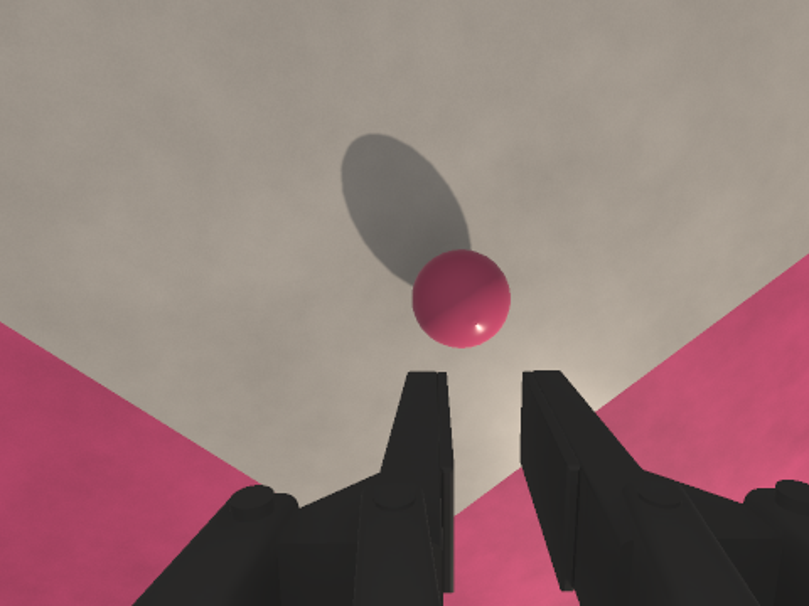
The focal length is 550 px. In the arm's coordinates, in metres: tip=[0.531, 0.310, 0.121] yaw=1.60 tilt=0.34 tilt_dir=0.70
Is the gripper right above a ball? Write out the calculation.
Ball: pixel (460, 298)
Spot straight below the gripper: (381, 200)
Gap right in the picture: about 0.024 m
Gap up in the picture: about -0.030 m
Picture right, in the arm's axes = (cos(yaw), sin(yaw)) = (cos(1.60), sin(1.60)) = (-0.029, 1.000)
Picture up, in the arm's axes = (-sin(yaw), cos(yaw)) = (-1.000, -0.029)
Move = gap right * picture right + gap up * picture up = 0.024 * (-0.029, 1.000) + (-0.030) * (-1.000, -0.029) = (0.029, 0.025) m
New position = tip + move = (0.531, 0.310) + (0.029, 0.025) = (0.560, 0.335) m
Length of the move = sqrt(0.029^2 + 0.025^2) = 0.038 m
Lined up (within 0.02 m)? 0.038 >= 0.02, so no
